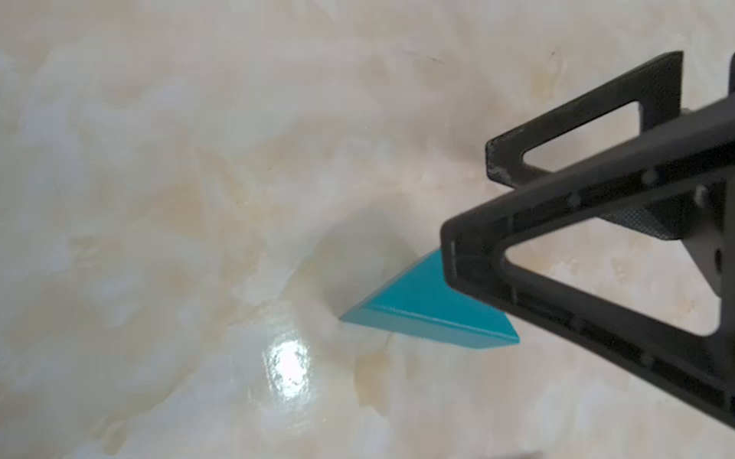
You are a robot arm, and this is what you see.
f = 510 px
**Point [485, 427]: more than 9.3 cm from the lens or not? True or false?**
True.

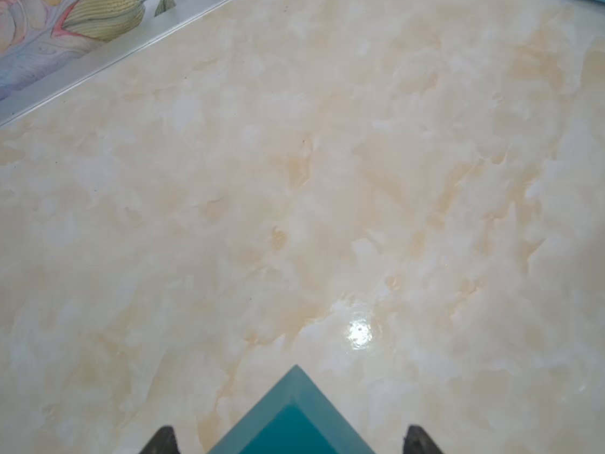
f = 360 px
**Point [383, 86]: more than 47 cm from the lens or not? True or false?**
False.

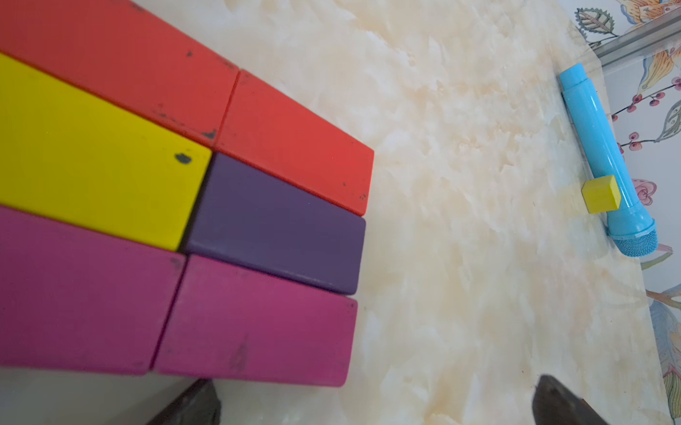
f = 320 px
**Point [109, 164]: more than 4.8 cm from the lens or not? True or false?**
True.

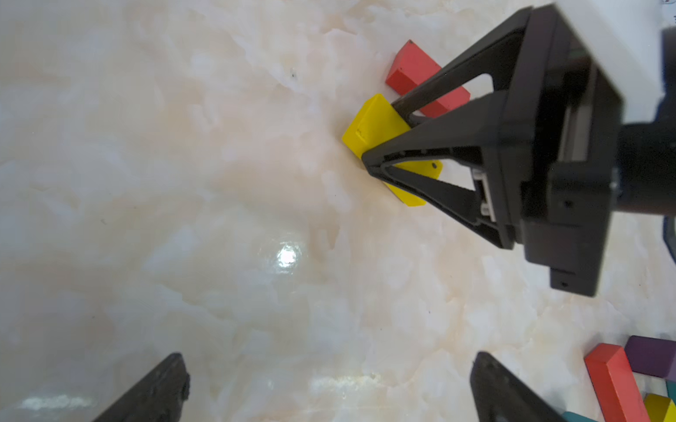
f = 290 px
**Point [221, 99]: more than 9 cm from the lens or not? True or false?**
True.

